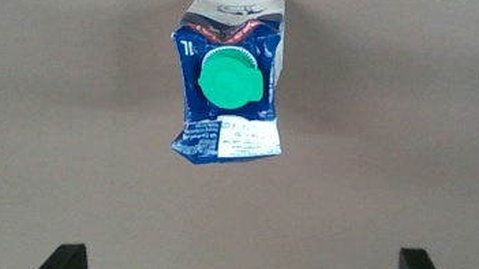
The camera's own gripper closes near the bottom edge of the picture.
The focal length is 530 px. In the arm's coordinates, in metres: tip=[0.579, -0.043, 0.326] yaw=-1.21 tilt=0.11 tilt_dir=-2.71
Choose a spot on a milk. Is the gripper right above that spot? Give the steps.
Milk: pixel (228, 92)
Spot straight below the gripper: (260, 108)
Offset right in the picture: about -0.018 m
Offset up in the picture: about 0.012 m
Picture right, in the arm's axes = (cos(yaw), sin(yaw)) = (cos(-1.21), sin(-1.21)) = (0.353, -0.936)
Picture up, in the arm's axes = (-sin(yaw), cos(yaw)) = (0.936, 0.353)
Move = offset right * picture right + offset up * picture up = -0.018 * (0.353, -0.936) + 0.012 * (0.936, 0.353) = (0.005, 0.021) m
Target = tip + move = (0.579, -0.043) + (0.005, 0.021) = (0.584, -0.022) m
Distance to move = sqrt(0.005^2 + 0.021^2) = 0.022 m
Lined up (within 0.02 m)? 0.022 >= 0.02, so no
